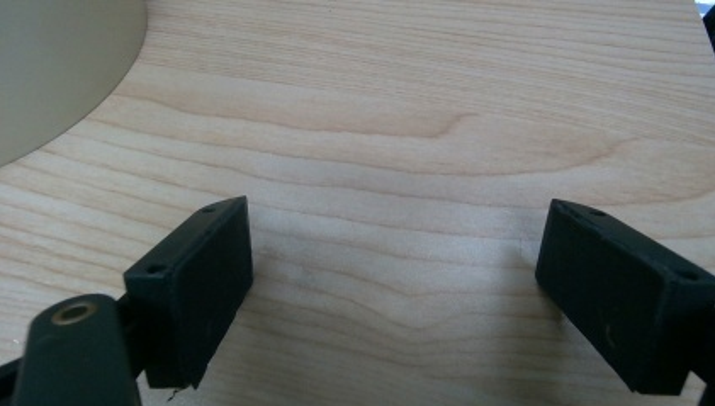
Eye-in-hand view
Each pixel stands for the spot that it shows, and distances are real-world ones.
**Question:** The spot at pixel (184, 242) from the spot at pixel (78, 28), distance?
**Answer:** The segment joining the spot at pixel (184, 242) and the spot at pixel (78, 28) has a length of 10.3 cm.

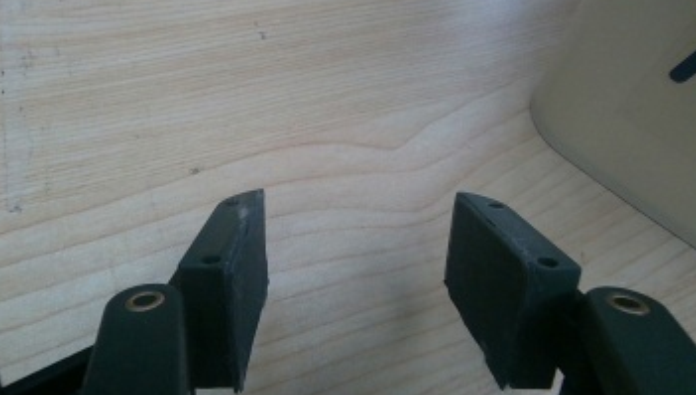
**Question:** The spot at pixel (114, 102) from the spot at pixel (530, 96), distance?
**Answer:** The segment joining the spot at pixel (114, 102) and the spot at pixel (530, 96) has a length of 15.5 cm.

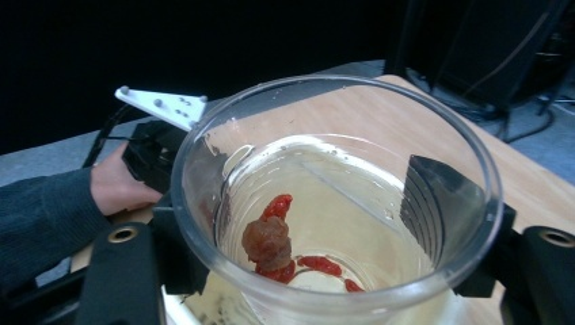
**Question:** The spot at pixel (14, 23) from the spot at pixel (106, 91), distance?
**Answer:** The segment joining the spot at pixel (14, 23) and the spot at pixel (106, 91) has a length of 29.1 cm.

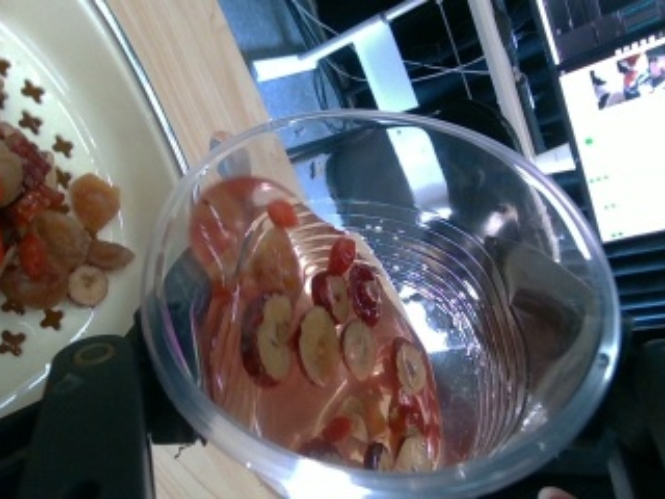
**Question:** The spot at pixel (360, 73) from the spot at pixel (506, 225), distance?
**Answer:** The segment joining the spot at pixel (360, 73) and the spot at pixel (506, 225) has a length of 200.3 cm.

